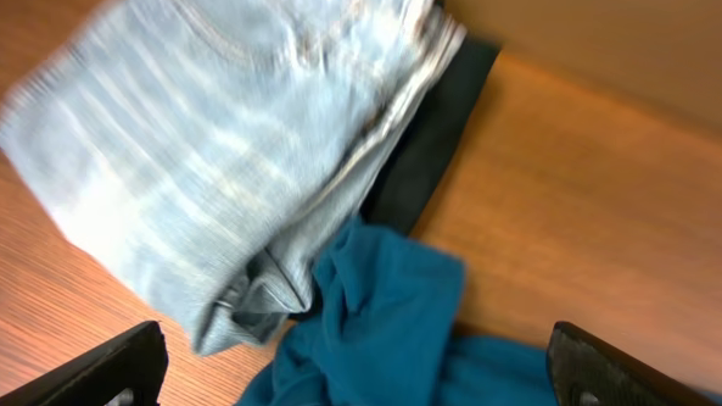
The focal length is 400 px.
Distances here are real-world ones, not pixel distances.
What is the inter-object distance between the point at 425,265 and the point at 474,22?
21.0cm

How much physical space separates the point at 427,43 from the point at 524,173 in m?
0.14

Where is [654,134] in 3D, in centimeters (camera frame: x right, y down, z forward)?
(24.6, -5.7, 33.0)

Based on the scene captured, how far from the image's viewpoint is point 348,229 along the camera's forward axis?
248 mm

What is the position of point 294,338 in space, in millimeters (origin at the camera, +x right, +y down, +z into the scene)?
(-45, 90, 264)

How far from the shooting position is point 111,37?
10.54 inches

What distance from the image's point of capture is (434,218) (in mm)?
311

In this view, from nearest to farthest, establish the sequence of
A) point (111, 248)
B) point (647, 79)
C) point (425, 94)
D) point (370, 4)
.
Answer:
point (111, 248) → point (370, 4) → point (425, 94) → point (647, 79)

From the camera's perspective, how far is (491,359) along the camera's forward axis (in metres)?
0.28

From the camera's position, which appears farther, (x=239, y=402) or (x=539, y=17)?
(x=539, y=17)

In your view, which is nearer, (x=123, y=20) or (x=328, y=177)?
(x=328, y=177)

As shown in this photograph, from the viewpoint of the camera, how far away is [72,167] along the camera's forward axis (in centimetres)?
25.6

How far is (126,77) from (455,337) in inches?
11.53

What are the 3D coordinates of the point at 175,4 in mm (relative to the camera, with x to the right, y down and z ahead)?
(-126, -135, 266)

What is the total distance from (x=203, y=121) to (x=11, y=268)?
19.9 centimetres

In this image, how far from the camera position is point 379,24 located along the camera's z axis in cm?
24.0

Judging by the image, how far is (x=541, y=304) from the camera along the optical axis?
297 mm

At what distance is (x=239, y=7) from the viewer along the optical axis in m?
0.27

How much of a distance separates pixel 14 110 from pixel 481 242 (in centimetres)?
34.3

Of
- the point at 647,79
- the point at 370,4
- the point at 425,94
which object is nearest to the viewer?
the point at 370,4

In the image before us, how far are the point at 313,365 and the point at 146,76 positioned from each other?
0.22 meters

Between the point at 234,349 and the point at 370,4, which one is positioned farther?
the point at 234,349

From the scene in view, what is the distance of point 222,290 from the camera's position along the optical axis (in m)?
0.20
